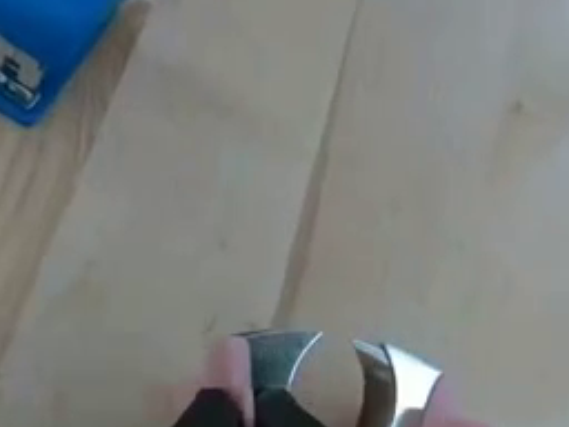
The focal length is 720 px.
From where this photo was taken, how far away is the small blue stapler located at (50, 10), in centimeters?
About 11.2 cm.

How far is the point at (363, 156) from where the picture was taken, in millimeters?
Depth: 163 mm.

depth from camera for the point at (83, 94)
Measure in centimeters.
The depth is 13.4 cm.

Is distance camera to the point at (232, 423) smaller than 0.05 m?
No.

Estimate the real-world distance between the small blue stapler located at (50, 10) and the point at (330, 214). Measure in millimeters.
Approximately 69 mm.

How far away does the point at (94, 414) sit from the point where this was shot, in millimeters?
Its depth is about 112 mm.

